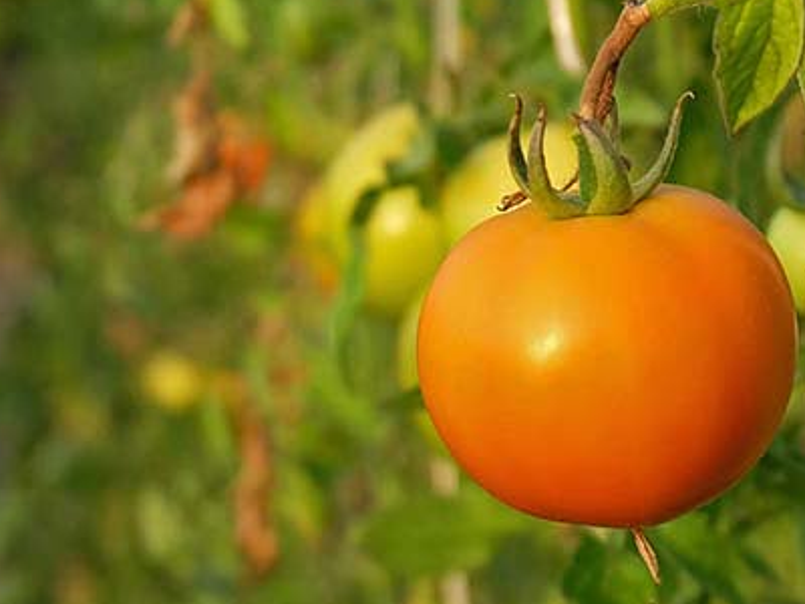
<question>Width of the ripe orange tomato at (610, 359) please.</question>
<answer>7.0 cm</answer>
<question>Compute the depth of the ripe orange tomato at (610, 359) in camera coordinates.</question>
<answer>56.0 cm</answer>
